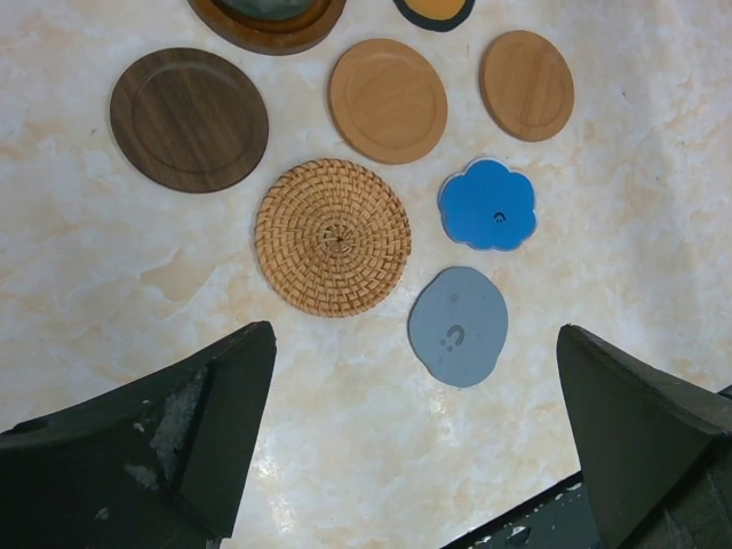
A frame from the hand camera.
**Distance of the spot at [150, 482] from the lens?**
approximately 0.086 metres

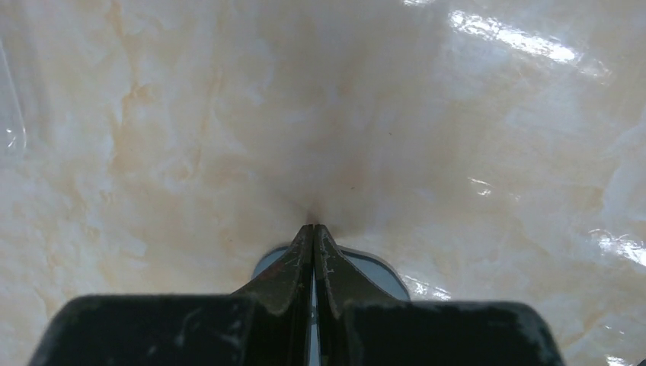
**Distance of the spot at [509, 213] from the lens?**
approximately 0.130 metres

